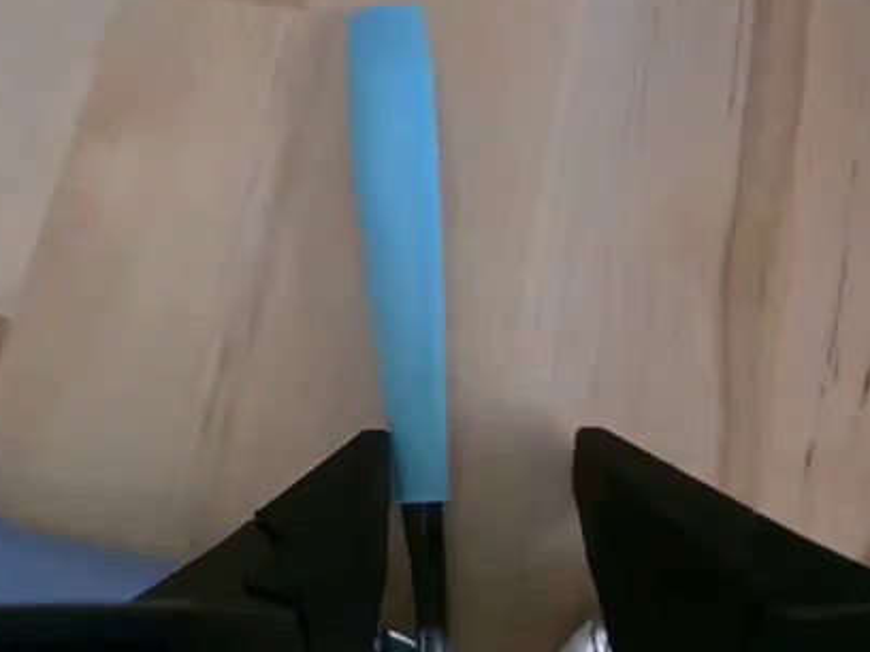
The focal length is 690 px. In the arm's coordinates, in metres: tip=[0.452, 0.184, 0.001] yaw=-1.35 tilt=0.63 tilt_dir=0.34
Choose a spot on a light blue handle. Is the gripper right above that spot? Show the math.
Light blue handle: pixel (395, 135)
Spot straight below the gripper: (492, 458)
Gap right in the picture ≈ -0.014 m
Gap up in the picture ≈ 0.049 m
Picture right, in the arm's axes = (cos(yaw), sin(yaw)) = (cos(-1.35), sin(-1.35)) = (0.219, -0.976)
Picture up, in the arm's axes = (-sin(yaw), cos(yaw)) = (0.976, 0.219)
Move = gap right × picture right + gap up × picture up = -0.014 × (0.219, -0.976) + 0.049 × (0.976, 0.219) = (0.045, 0.024) m
New position = tip + move = (0.452, 0.184) + (0.045, 0.024) = (0.497, 0.208) m
Distance to move = √(0.045² + 0.024²) = 0.051 m
Lined up (within 0.02 m)? 0.051 ≥ 0.02, so no
